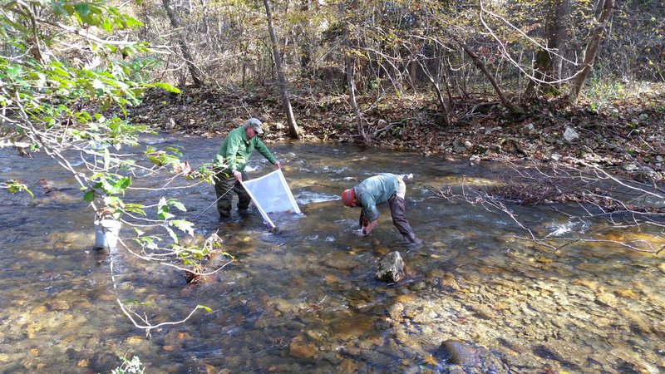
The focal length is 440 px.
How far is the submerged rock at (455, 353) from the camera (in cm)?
384.0
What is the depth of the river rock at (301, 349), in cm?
398.6
